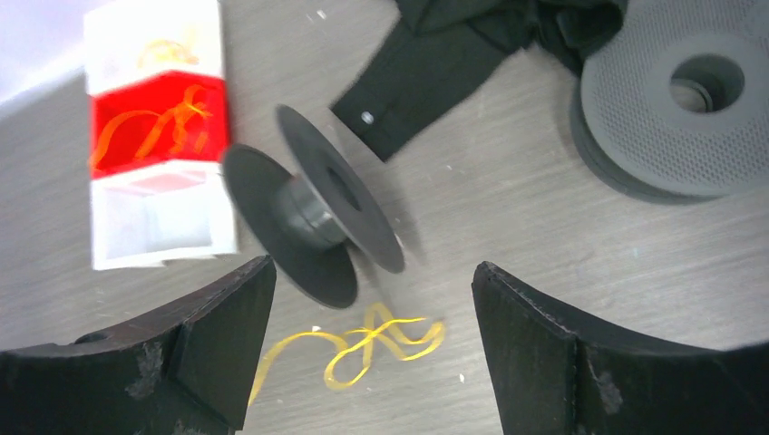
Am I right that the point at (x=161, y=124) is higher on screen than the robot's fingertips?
Yes
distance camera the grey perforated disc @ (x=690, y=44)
34.7cm
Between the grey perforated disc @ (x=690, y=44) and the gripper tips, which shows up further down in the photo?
The gripper tips
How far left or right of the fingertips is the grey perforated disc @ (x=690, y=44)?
Right 28.2cm
